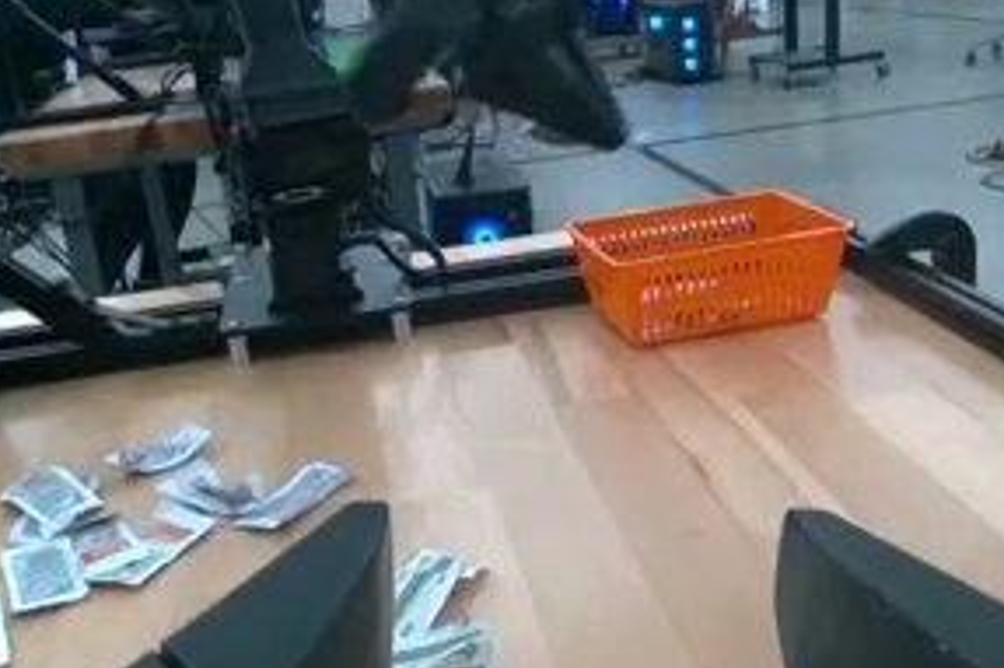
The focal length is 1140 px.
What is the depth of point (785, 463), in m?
0.529
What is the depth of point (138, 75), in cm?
211.2
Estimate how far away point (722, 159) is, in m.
3.569
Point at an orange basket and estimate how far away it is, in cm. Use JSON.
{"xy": [711, 267], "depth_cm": 68.0}
